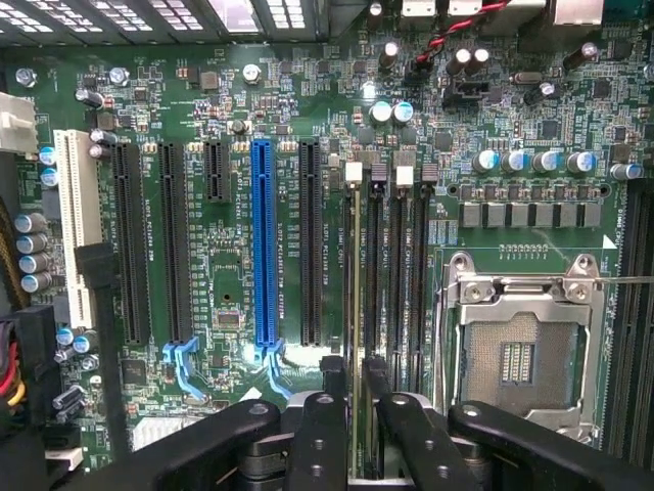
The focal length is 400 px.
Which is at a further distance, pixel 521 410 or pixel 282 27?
pixel 521 410

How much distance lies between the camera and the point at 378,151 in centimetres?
17.4

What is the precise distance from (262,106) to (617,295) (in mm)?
184

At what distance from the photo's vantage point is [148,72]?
17.7cm

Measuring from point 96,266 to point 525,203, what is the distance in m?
0.190

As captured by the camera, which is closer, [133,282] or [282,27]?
[282,27]

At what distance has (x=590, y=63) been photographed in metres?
0.172

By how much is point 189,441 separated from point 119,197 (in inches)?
5.06

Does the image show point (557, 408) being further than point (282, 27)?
Yes

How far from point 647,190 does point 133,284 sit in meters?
0.228

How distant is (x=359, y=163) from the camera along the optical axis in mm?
162

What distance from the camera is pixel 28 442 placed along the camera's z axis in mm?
170

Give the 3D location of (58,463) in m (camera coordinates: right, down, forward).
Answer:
(-0.131, 0.105, 0.195)

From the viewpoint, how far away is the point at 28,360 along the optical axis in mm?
175

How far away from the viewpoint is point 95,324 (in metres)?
0.181

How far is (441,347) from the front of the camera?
18.5cm

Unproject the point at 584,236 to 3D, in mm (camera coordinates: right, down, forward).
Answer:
(117, -6, 181)

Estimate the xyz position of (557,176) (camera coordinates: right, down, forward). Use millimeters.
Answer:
(104, -33, 178)

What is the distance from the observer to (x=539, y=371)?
0.617ft

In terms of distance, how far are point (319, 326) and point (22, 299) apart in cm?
14.2

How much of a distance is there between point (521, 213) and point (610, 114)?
0.194 ft
